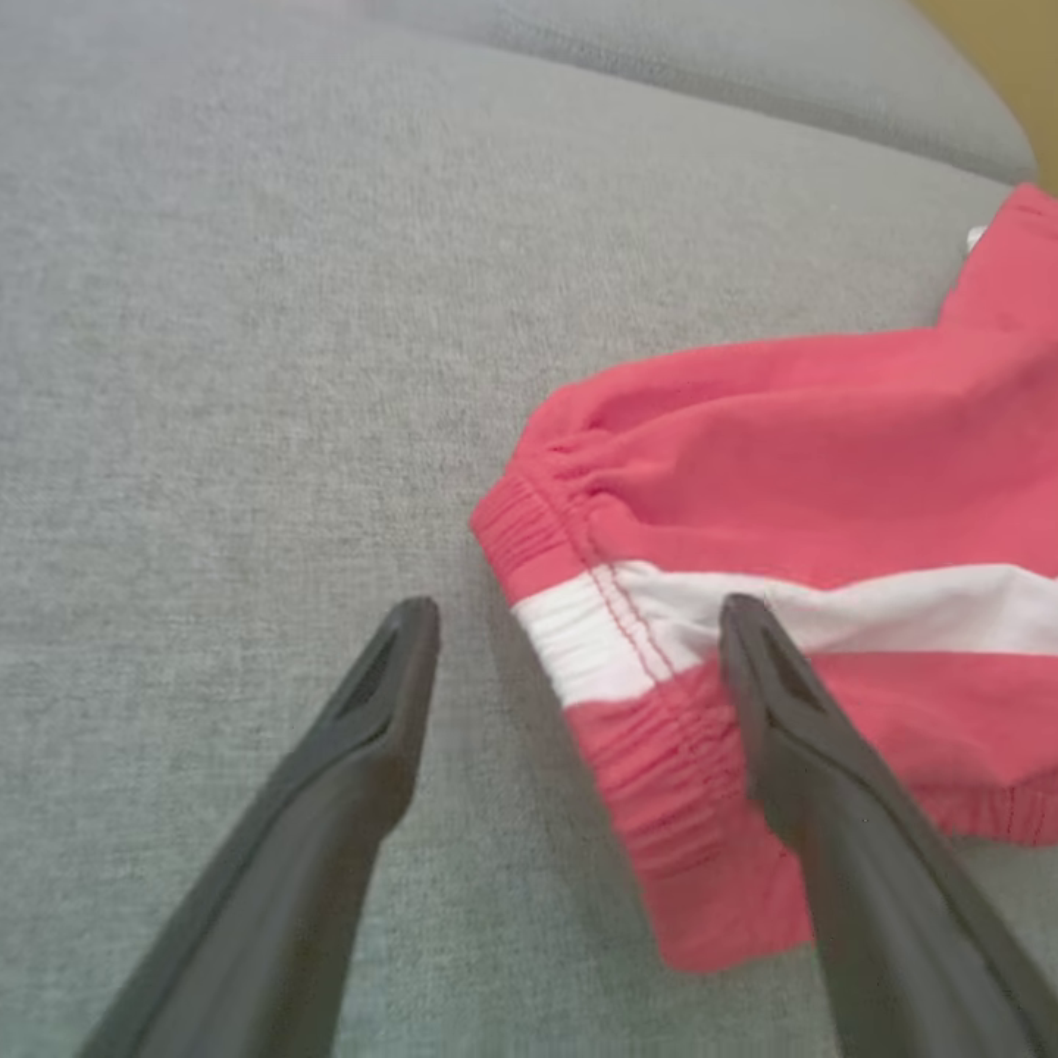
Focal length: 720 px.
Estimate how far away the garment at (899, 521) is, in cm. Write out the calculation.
Real size ≈ 12.6 cm
Opposite edges: (817, 337), (1043, 843)
Size in the image = √((1043 - 817)² + (843 - 337)²) = 554 px
Depth = focal length · real size / size in the image = 720 · 12.6 / 554 = 16.4 cm
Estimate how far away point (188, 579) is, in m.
0.14
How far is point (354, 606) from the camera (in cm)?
14.7
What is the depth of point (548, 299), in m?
0.21
